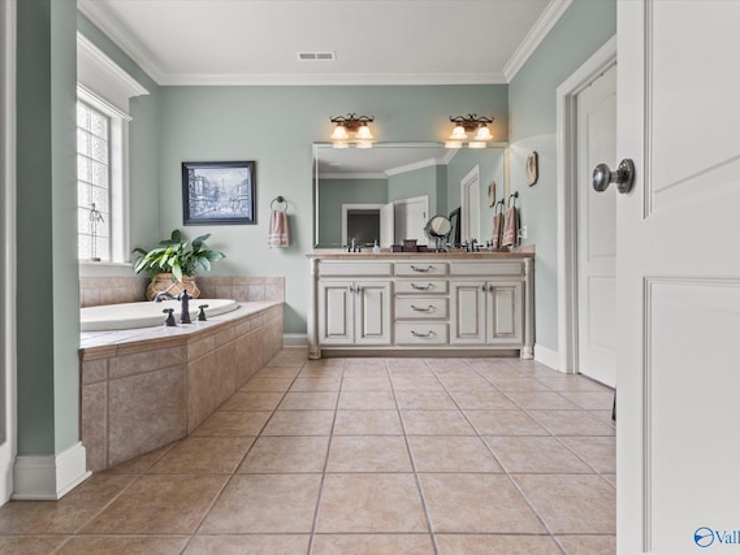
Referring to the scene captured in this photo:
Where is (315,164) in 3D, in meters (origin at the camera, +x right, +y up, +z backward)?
(-0.49, 1.01, -3.95)

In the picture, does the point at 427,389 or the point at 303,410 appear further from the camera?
the point at 427,389

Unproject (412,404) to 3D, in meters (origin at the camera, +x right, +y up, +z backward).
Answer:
(0.21, -0.64, -2.24)

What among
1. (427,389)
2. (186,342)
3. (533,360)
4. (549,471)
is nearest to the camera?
(549,471)

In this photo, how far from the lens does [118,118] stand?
3.32 m

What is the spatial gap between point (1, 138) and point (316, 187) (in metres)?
2.84

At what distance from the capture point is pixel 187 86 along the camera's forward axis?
388 centimetres

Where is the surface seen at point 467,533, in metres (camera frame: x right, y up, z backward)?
(0.24, -0.64, -1.13)

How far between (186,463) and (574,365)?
240 centimetres

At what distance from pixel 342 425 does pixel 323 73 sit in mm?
3104

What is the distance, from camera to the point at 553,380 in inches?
109

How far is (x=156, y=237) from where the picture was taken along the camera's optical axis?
385 centimetres

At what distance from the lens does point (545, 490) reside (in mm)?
1351

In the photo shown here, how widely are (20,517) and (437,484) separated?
117 centimetres

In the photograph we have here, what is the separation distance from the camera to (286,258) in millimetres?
3967

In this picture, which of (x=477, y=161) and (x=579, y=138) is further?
(x=477, y=161)

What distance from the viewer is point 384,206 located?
3971 millimetres

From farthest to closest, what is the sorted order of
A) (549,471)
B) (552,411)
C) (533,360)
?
1. (533,360)
2. (552,411)
3. (549,471)

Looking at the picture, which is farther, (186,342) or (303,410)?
(303,410)

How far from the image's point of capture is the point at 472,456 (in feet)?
5.22

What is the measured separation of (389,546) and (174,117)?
12.9 feet

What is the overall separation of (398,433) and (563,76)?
8.11 ft

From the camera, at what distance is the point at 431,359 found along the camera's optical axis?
3497 millimetres
